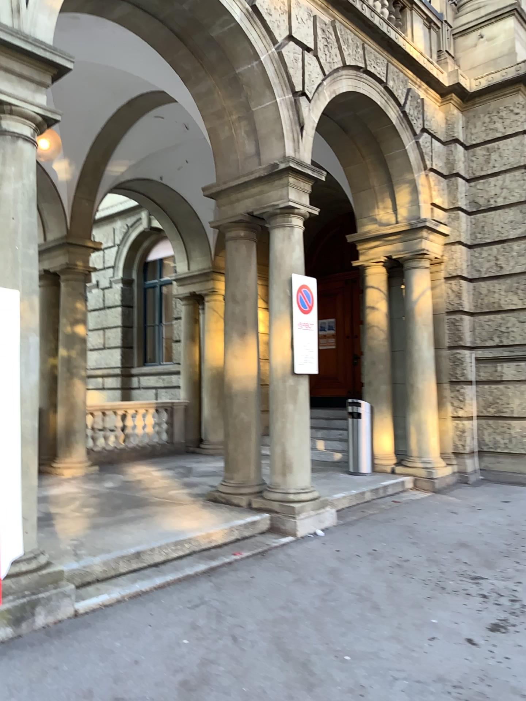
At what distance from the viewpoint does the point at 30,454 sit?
3721 mm

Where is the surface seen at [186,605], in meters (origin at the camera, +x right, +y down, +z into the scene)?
(-0.50, 1.74, 3.87)

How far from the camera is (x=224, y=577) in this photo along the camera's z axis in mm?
4359

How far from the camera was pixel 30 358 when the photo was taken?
147 inches

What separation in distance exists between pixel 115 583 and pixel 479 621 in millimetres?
2455

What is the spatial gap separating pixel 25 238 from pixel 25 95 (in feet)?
3.20

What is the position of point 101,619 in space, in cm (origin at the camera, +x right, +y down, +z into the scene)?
(-101, 173, 366)

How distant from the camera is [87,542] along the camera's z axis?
4621 millimetres

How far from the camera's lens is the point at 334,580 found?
4.28 metres

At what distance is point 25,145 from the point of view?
388 cm

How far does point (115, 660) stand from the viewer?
3.19 m

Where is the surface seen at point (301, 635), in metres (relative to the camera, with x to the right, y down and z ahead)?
(0.23, 1.74, 3.46)

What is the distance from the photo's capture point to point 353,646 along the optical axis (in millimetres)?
3320

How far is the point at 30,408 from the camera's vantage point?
12.2 feet
